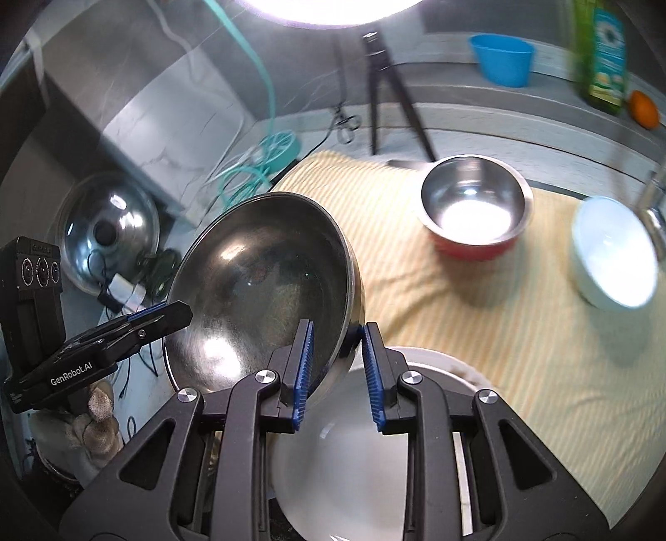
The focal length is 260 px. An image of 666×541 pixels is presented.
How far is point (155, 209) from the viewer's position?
20.94 inches

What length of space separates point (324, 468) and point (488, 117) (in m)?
0.496

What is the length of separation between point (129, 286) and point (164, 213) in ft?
0.702

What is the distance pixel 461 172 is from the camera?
0.231 meters

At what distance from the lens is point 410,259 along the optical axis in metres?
0.265

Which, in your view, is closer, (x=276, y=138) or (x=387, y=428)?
(x=387, y=428)

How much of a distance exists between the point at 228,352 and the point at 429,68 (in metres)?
0.547

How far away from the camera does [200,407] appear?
0.209 ft

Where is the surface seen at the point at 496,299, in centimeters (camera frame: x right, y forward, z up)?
(15.8, 20.7, -3.2)

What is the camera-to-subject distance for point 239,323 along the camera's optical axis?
176 millimetres

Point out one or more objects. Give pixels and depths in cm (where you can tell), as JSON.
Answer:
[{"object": "white bowl", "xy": [612, 254]}, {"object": "red-sided steel bowl", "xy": [474, 208], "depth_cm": 23.9}, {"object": "towel", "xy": [500, 354], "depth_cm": 18.4}, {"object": "tripod", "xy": [404, 100], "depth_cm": 27.8}, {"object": "steel lid", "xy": [108, 229]}, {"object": "white plate", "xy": [436, 366]}]

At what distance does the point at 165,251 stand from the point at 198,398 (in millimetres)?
577

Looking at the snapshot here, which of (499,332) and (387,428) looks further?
(499,332)

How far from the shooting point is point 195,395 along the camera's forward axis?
6.6cm

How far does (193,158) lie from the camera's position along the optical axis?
477mm

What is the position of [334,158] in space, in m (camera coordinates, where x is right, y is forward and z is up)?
(0.006, 0.406, 0.182)

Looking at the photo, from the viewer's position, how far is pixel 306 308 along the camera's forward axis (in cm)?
16.7

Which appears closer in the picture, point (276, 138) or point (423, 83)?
point (423, 83)
